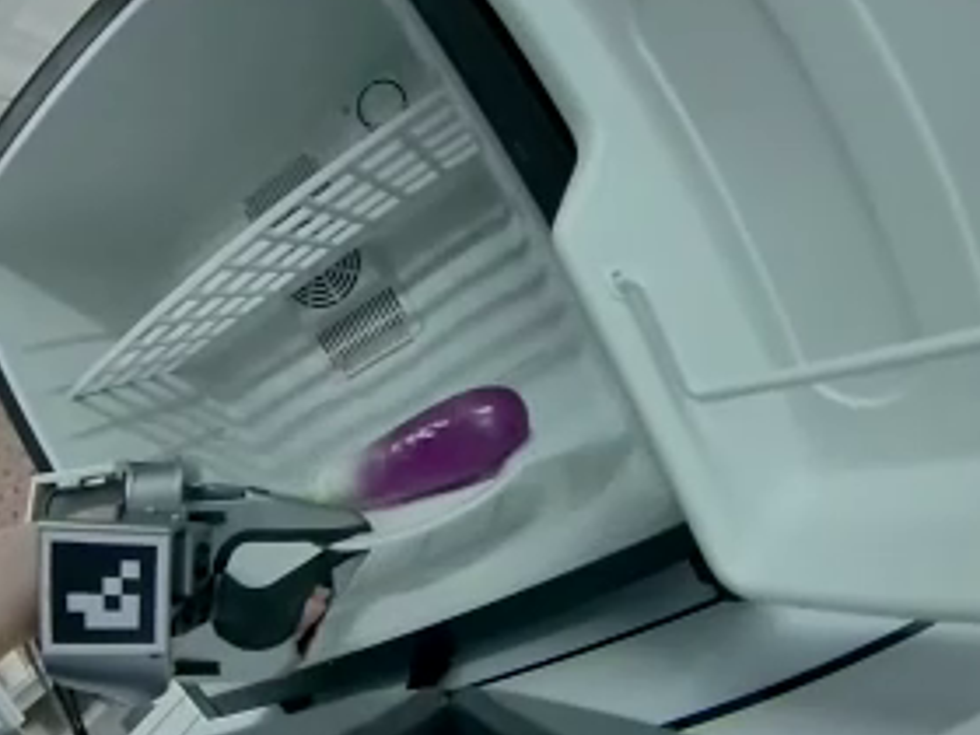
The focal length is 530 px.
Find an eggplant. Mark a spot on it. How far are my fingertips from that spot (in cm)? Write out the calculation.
Where the fingertips would meet: at (428, 684), depth: about 10.7 cm
Eggplant: at (446, 442), depth: about 31.1 cm
Ahead = object depth - fingertip depth = 31.1 - 10.7 = 20.4 cm
Right of the fingertips: about -0.2 cm
Down from the fingertips: about -4.9 cm
Straight-line distance = sqrt(ahead^2 + right^2 + down^2) = sqrt(20.4^2 + (-0.2)^2 + (-4.9)^2) = 21.0 cm
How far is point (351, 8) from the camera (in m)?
0.337
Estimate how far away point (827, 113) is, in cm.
11.2
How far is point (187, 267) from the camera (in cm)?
52.0
